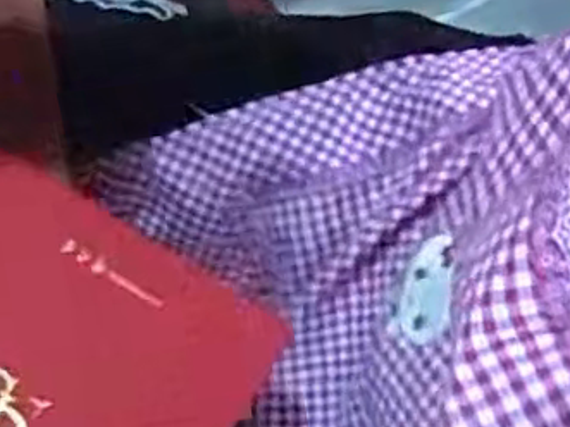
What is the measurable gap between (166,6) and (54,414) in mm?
211

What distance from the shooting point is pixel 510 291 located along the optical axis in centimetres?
22.9

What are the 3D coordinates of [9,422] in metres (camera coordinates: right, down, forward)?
(-0.094, 0.071, 0.346)

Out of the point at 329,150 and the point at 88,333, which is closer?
the point at 88,333

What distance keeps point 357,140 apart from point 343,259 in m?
0.05

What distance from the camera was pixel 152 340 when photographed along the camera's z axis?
36.9cm

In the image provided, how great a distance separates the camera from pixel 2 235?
37.7 cm

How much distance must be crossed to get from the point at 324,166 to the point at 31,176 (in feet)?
0.41

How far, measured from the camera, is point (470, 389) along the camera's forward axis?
9.45 inches

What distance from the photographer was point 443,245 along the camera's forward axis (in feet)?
1.31

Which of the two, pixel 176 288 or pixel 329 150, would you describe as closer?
pixel 176 288

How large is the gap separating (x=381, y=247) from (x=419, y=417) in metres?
0.09

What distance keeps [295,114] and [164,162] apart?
0.199ft

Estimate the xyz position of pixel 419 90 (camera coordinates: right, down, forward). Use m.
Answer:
(0.058, -0.052, 0.448)

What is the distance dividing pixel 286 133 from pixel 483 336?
227 millimetres

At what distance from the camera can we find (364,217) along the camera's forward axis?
43.8 centimetres

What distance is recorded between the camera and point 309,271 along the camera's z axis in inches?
17.35

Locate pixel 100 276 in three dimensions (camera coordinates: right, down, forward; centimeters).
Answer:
(-6.7, 2.3, 37.6)

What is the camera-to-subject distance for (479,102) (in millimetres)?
435

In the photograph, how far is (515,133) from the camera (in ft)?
0.93
